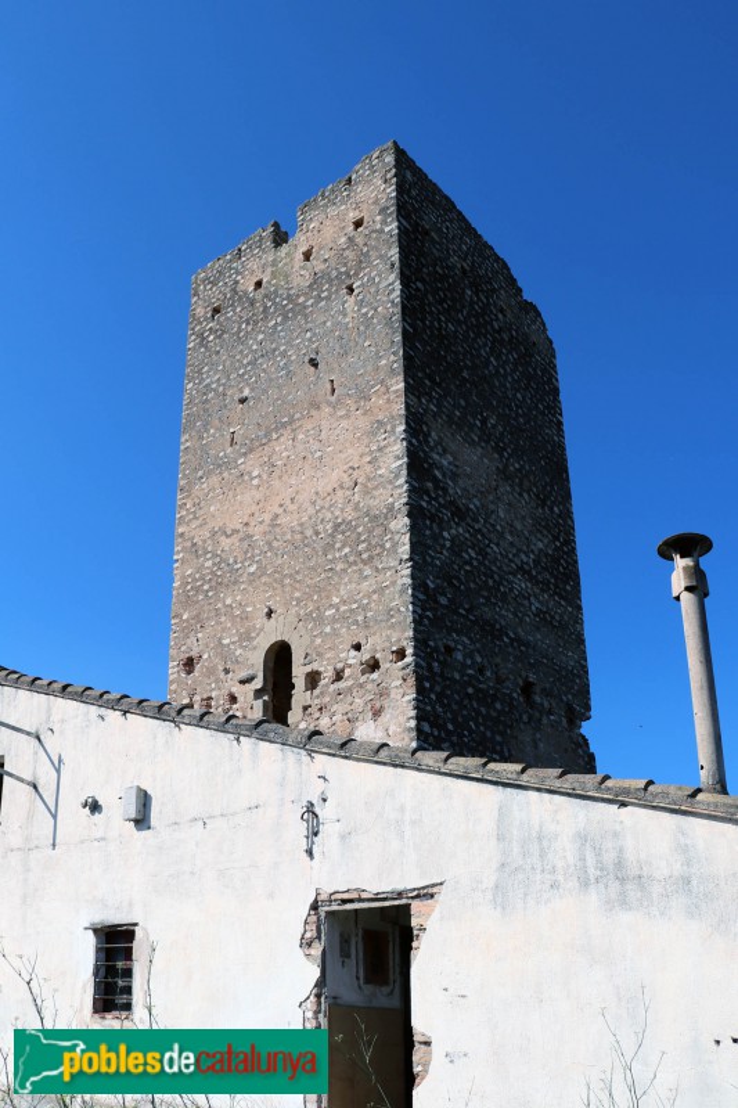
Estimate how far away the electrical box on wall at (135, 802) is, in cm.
900.0
